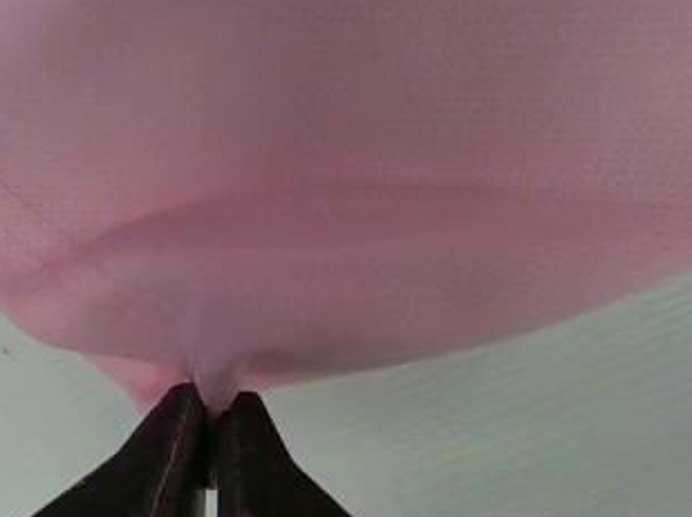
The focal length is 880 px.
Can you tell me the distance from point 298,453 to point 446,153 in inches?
2.83

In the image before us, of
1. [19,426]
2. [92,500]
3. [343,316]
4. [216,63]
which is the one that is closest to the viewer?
[92,500]

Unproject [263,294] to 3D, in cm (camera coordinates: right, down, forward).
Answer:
(-1.4, 0.6, 14.8)

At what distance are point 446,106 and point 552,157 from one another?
1.8cm

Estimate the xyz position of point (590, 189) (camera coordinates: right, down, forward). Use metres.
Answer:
(0.037, -0.010, 0.139)

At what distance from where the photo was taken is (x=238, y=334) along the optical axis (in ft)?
0.501

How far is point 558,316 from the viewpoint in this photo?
0.503 ft

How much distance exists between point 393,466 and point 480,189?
6.6cm

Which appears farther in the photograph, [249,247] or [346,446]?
[346,446]

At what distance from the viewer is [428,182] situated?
0.455ft

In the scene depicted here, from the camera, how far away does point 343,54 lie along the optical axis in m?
0.128

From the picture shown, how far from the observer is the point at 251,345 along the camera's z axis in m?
0.154

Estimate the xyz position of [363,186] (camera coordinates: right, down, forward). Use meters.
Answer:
(0.003, -0.011, 0.140)

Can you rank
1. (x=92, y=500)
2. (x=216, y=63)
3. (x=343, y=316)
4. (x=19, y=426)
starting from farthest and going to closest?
(x=19, y=426) > (x=343, y=316) > (x=216, y=63) > (x=92, y=500)

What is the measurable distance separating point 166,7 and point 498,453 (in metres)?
0.105

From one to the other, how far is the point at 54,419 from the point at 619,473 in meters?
0.113

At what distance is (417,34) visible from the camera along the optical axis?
0.126m

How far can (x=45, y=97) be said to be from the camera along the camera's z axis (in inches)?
5.25

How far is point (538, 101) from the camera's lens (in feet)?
0.431

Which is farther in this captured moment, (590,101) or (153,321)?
(153,321)

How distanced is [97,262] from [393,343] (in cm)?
5.4

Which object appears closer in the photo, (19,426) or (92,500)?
(92,500)

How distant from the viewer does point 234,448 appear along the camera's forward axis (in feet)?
0.364
